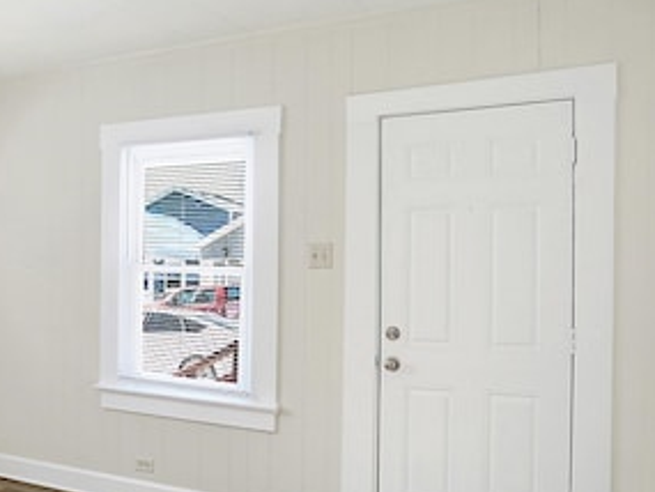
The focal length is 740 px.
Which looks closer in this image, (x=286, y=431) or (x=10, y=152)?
(x=286, y=431)

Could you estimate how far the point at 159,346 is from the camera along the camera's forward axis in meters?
4.31

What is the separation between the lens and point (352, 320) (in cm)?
375

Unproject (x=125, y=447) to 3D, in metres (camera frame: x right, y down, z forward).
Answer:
(-1.19, 1.19, 4.21)

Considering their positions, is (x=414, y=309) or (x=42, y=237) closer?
(x=414, y=309)

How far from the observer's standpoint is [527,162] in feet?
11.6

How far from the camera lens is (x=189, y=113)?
163 inches

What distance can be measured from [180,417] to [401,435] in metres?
1.23

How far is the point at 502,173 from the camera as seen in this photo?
357 cm

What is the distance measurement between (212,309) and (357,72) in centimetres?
148

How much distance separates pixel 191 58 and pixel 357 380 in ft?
6.46

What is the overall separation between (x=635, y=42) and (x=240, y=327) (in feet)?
7.31

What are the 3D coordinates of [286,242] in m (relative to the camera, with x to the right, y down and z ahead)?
(-0.23, -0.01, 3.91)

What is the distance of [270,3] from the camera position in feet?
11.7

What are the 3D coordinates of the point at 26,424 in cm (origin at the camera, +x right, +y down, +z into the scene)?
(-194, 115, 449)

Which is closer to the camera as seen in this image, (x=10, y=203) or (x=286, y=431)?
(x=286, y=431)

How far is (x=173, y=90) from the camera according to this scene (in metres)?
4.18

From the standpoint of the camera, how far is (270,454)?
12.8 ft

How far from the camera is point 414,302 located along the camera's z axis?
3.68 metres

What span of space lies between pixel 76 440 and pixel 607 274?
301cm

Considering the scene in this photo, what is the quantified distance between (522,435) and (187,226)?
2045 mm
